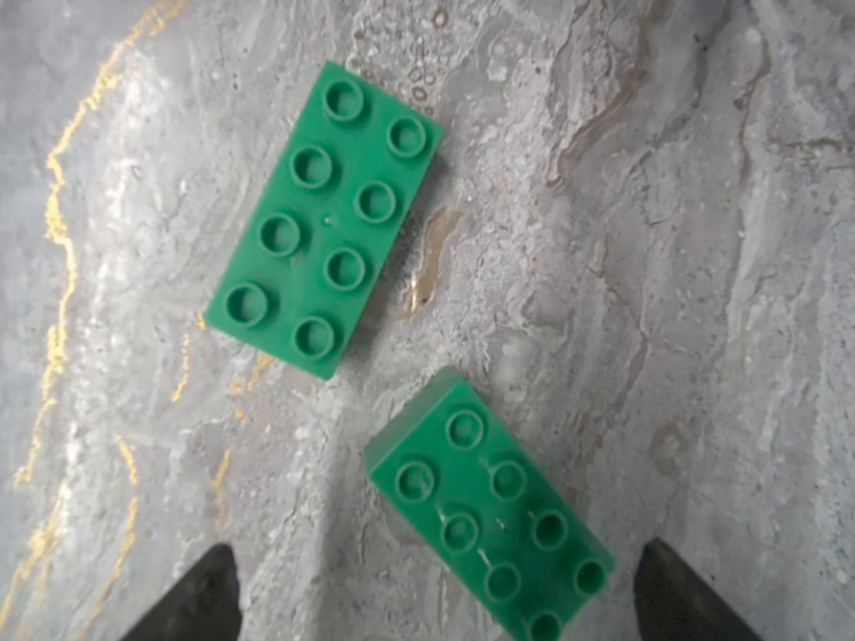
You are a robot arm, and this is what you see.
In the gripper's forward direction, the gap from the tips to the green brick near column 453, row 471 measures 3 cm.
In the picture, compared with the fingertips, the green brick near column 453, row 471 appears higher.
